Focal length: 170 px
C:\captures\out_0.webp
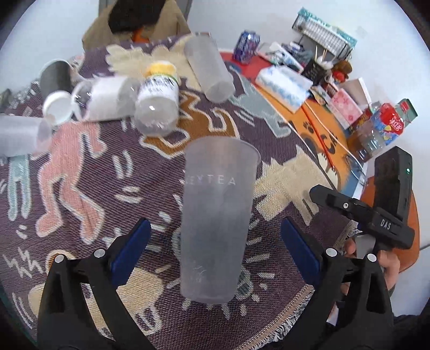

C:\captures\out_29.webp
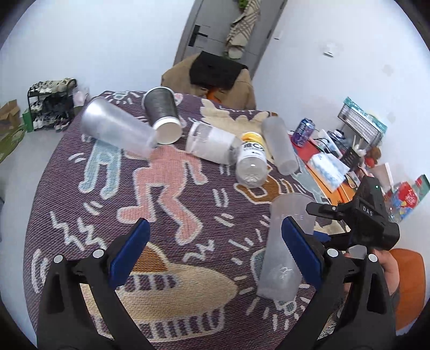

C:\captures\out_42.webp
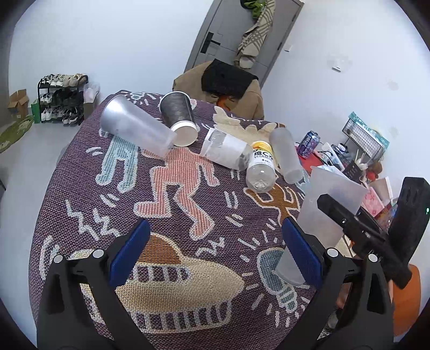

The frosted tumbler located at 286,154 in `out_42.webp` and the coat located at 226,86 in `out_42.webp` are 26.4 inches apart.
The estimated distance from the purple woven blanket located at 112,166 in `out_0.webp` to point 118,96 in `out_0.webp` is 3.8 inches.
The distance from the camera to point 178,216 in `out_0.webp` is 7.4 inches.
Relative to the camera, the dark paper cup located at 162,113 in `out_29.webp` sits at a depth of 12.2 inches.
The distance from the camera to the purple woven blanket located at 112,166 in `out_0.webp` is 7.4 inches.
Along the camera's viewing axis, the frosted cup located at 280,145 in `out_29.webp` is 16.2 inches out.
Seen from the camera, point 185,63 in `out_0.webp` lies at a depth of 13.5 inches.
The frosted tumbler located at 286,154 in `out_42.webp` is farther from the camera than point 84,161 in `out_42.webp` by 8.5 inches.
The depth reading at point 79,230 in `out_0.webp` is 5.5 inches.
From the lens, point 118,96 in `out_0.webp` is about 7.0 inches away.
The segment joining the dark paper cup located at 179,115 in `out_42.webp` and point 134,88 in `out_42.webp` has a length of 58.9 inches.
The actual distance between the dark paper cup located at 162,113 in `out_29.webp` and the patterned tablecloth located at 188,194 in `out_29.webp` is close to 6.8 inches.
